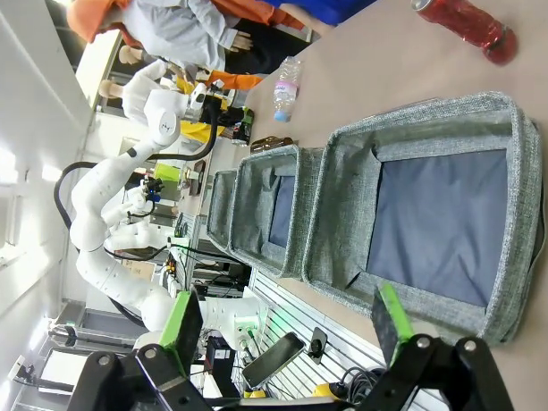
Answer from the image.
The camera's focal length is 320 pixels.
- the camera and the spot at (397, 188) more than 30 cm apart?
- yep
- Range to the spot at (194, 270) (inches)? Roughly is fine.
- 99 in
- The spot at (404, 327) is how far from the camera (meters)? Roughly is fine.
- 0.10 m
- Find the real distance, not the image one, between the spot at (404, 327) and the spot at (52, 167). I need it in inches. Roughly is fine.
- 185 in
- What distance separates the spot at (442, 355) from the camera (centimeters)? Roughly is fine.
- 9 cm
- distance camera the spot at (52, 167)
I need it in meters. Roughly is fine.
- 3.65 m
